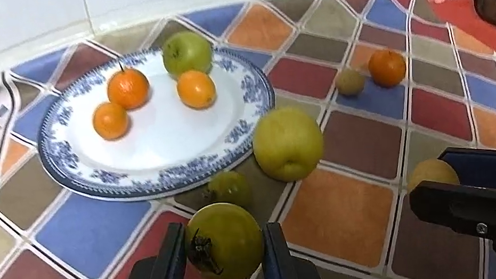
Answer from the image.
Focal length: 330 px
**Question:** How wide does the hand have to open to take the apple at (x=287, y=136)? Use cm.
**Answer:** 4.7 cm

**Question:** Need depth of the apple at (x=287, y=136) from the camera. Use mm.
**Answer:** 204 mm

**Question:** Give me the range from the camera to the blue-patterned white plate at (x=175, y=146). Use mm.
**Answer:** 262 mm

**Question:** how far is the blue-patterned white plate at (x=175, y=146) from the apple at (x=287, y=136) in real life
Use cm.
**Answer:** 9.8 cm

